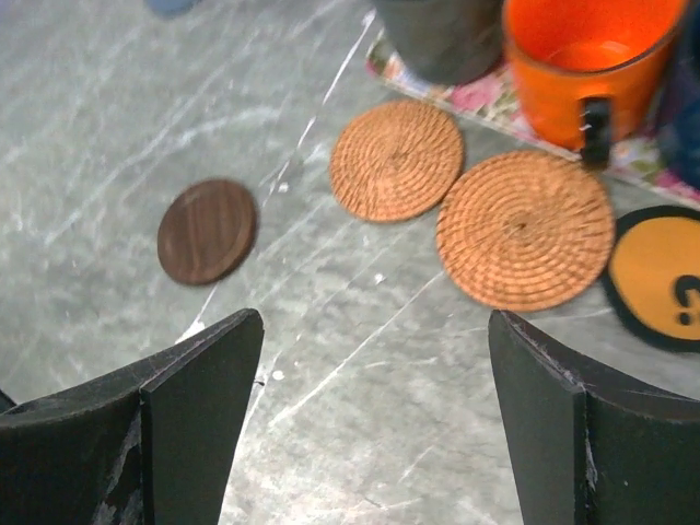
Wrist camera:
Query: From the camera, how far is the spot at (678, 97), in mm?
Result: 218 millimetres
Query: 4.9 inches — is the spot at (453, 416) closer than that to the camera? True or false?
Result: False
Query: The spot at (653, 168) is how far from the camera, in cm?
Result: 27.0 centimetres
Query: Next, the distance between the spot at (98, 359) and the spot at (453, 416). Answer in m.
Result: 0.286 metres
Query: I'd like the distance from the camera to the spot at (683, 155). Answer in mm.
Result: 241 millimetres
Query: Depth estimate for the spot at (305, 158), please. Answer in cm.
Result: 37.6 centimetres
